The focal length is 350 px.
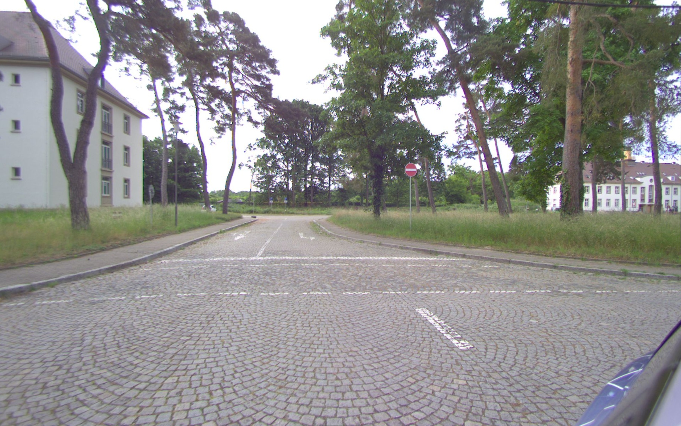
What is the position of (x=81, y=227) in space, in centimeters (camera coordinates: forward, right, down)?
(1196, -863, 61)

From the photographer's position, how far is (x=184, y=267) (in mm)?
8653

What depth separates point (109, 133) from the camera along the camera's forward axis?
36.5m

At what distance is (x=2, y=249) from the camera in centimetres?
863

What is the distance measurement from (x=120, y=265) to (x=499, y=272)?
30.7 feet

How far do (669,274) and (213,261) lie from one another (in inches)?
444

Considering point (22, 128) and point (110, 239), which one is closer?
point (110, 239)

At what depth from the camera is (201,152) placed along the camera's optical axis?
4058 centimetres

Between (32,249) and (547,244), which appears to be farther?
(547,244)

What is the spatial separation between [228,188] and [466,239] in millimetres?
27596

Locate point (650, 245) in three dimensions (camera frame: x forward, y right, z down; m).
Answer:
(9.99, 8.92, 0.99)

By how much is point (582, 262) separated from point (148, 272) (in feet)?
37.0

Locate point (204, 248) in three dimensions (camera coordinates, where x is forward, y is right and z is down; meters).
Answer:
(12.41, -4.62, 1.34)

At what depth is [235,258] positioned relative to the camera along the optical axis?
33.0ft

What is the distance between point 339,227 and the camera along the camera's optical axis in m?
23.3

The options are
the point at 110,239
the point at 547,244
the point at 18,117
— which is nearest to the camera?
the point at 547,244

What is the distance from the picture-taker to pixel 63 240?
11.0 metres

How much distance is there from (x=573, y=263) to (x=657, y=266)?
2.05 meters

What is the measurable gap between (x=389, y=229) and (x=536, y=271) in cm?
910

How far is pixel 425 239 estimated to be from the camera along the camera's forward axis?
14.6 metres

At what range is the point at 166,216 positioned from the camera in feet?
64.6

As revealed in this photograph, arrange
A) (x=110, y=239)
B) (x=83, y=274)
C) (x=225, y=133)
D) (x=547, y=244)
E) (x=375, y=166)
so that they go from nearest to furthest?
(x=83, y=274), (x=547, y=244), (x=110, y=239), (x=375, y=166), (x=225, y=133)

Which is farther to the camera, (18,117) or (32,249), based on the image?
(18,117)
